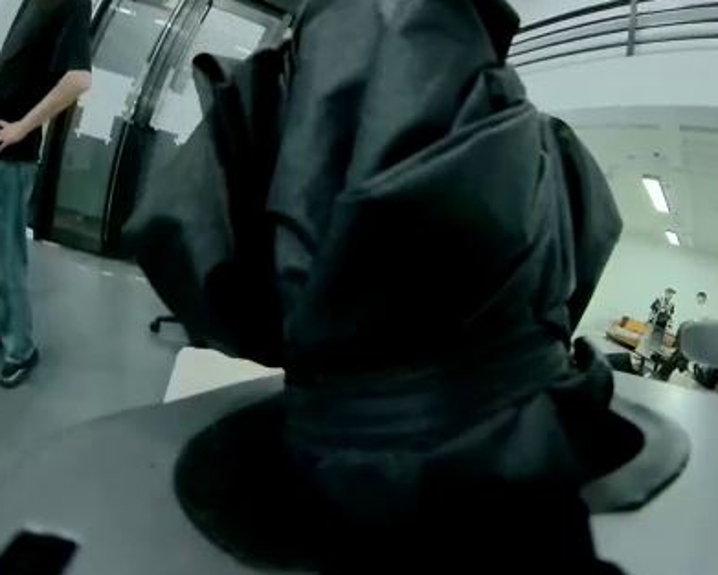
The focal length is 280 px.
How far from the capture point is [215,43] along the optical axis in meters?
1.816

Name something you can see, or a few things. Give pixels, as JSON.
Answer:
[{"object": "umbrella", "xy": [408, 278]}]

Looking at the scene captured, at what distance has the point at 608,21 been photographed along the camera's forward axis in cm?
93.3

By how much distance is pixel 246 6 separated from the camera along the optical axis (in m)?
1.720

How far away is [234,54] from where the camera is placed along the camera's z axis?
1.899m

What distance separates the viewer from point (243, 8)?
1.720m

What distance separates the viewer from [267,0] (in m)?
1.694

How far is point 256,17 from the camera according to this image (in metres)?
1.789

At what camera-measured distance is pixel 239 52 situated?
190.4 centimetres
